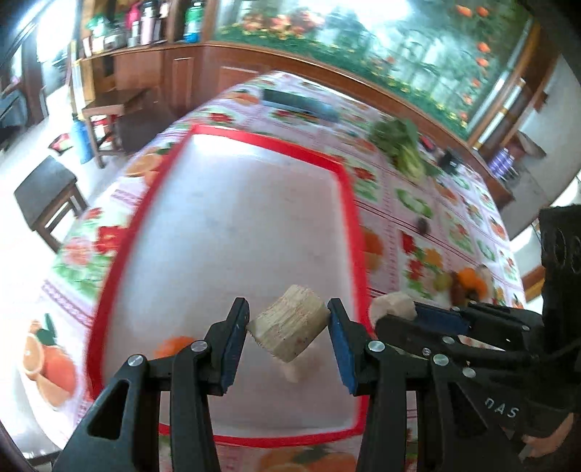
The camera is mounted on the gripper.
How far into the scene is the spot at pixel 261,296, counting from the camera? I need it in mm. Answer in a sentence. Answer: In camera coordinates, the spot at pixel 261,296 has a depth of 178 mm.
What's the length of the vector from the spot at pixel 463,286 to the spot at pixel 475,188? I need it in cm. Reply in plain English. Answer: Straight-line distance, the spot at pixel 463,286 to the spot at pixel 475,188: 47.8 cm.
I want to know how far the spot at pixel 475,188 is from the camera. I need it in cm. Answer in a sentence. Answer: Measured from the camera, the spot at pixel 475,188 is 49.7 cm away.
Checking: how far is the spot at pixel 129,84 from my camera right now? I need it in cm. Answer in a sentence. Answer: The spot at pixel 129,84 lies at roughly 85.5 cm from the camera.
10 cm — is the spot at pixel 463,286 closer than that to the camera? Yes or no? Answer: No
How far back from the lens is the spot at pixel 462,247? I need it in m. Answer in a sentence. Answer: The distance between the lens and the spot at pixel 462,247 is 0.317 m.
